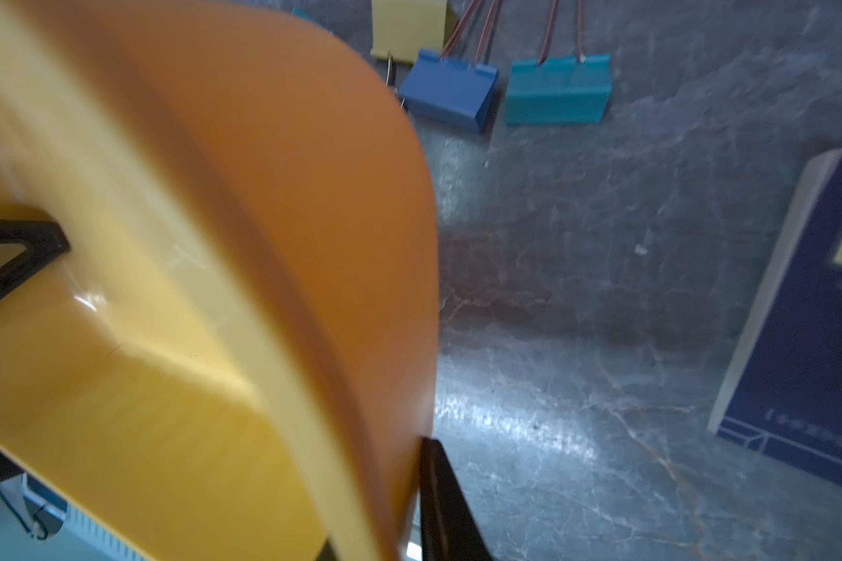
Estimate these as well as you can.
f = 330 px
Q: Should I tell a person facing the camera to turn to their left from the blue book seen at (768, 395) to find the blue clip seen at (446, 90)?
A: No
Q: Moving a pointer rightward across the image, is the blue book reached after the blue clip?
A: Yes
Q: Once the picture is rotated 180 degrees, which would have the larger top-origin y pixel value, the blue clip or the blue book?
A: The blue clip
